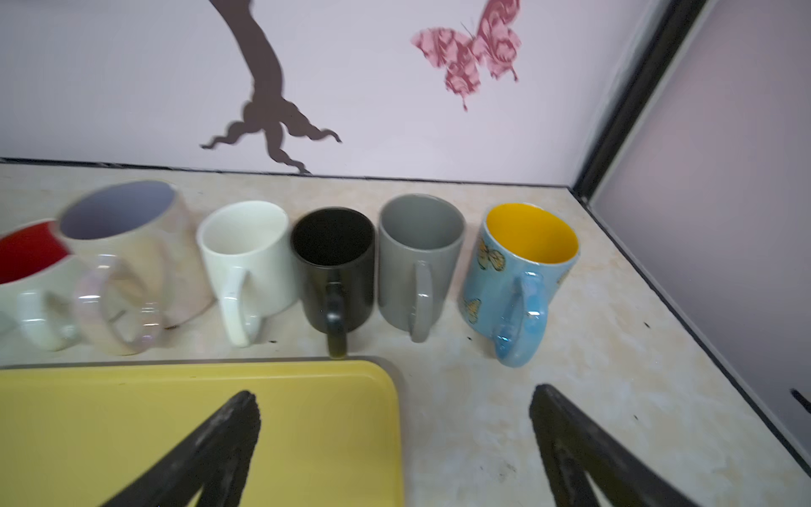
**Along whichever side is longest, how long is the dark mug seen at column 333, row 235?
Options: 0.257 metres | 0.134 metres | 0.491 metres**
0.134 metres

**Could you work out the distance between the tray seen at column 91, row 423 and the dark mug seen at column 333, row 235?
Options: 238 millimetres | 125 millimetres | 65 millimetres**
238 millimetres

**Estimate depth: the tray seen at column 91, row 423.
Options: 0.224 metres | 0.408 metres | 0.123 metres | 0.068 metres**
0.224 metres

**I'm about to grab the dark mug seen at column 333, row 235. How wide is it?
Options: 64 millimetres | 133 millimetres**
64 millimetres

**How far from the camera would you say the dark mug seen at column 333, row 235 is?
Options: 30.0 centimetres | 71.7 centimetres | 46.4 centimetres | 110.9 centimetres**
30.0 centimetres

